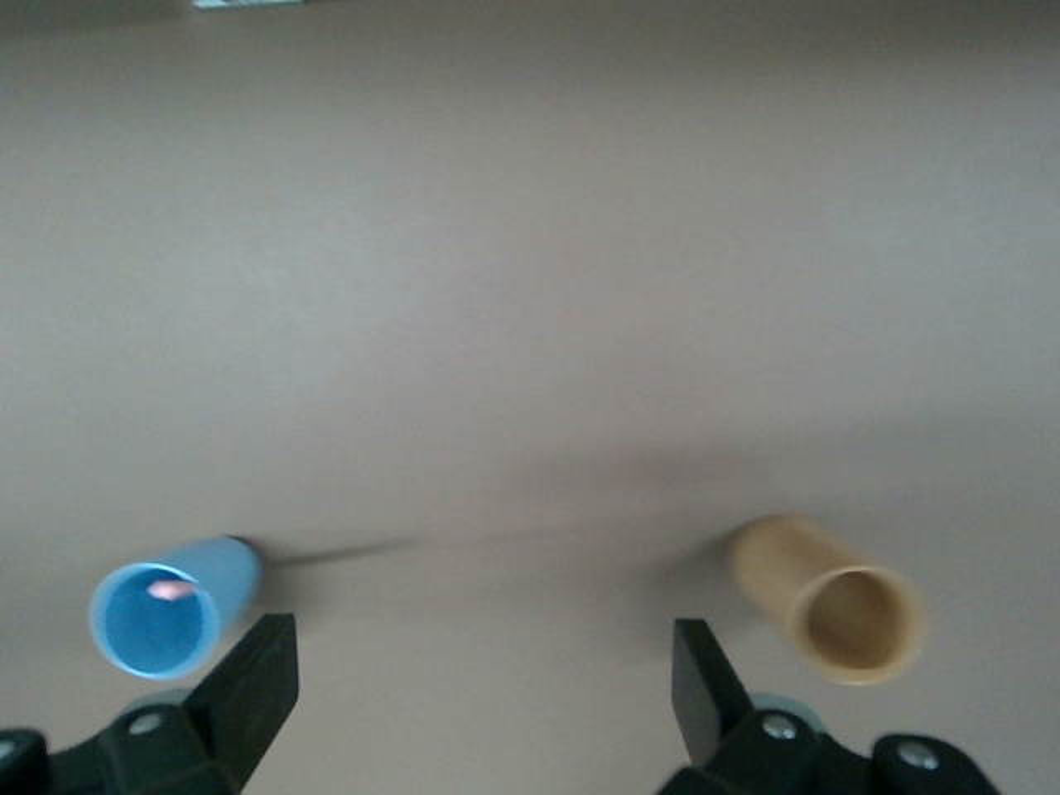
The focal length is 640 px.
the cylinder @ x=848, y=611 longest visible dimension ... 5.9 inches
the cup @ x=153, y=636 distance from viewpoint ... 18.0 inches
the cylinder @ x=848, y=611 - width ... 2.9 inches
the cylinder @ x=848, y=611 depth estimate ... 17.4 inches
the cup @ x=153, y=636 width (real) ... 3.1 inches
